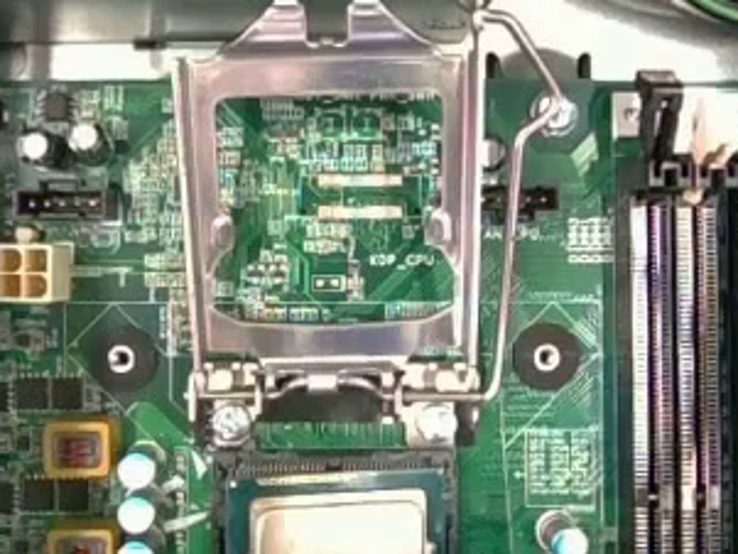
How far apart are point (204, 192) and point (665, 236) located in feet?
0.263

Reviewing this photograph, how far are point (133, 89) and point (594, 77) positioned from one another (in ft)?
0.282

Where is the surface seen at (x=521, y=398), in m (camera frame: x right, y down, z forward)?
(0.027, 0.021, 0.176)

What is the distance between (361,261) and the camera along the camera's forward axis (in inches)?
6.83

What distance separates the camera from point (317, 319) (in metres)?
0.174

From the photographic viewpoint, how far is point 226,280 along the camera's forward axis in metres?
0.173

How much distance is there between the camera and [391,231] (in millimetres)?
174

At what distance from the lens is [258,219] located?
0.172 metres

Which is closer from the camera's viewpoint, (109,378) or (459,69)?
(459,69)

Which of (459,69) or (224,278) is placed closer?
(459,69)

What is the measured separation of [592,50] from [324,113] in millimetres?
53

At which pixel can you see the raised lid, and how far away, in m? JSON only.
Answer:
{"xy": [324, 204], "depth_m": 0.173}

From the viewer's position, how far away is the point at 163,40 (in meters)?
0.174

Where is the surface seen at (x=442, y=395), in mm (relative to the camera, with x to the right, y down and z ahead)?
(13, 20, 170)

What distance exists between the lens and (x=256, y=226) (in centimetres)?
17.3

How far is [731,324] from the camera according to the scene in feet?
0.578

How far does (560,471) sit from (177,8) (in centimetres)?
10.4
